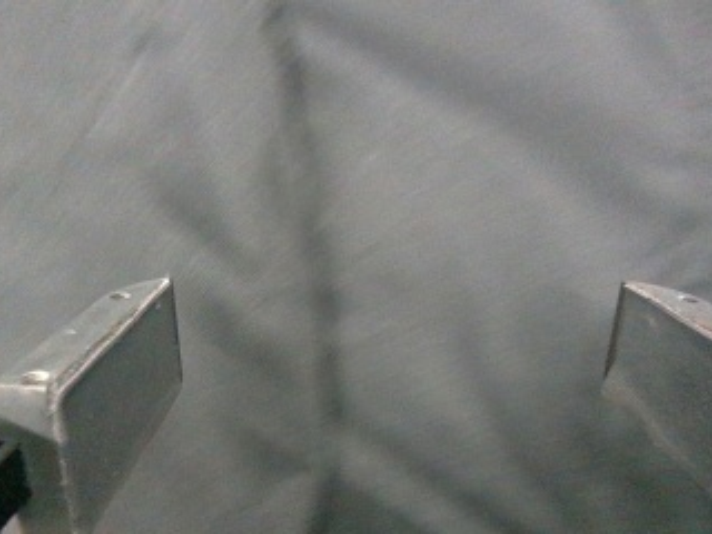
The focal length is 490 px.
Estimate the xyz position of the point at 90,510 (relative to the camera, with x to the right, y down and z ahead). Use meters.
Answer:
(-0.037, 0.034, 0.067)

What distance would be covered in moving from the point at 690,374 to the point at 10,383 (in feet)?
0.319

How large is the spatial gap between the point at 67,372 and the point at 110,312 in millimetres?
18

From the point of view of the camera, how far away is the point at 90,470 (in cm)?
6.7

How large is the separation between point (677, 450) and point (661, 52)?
6.07 inches

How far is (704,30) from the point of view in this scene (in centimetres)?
17.6

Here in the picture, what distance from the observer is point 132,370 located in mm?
78

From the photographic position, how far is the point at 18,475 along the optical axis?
0.195ft

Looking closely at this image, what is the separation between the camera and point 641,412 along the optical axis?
8.7 cm

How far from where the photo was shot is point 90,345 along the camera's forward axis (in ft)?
0.226

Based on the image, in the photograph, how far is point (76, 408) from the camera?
63 millimetres

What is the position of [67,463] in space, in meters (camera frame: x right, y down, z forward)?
(-0.037, 0.026, 0.062)

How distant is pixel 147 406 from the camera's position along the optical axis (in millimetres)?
83

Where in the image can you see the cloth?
(379, 167)
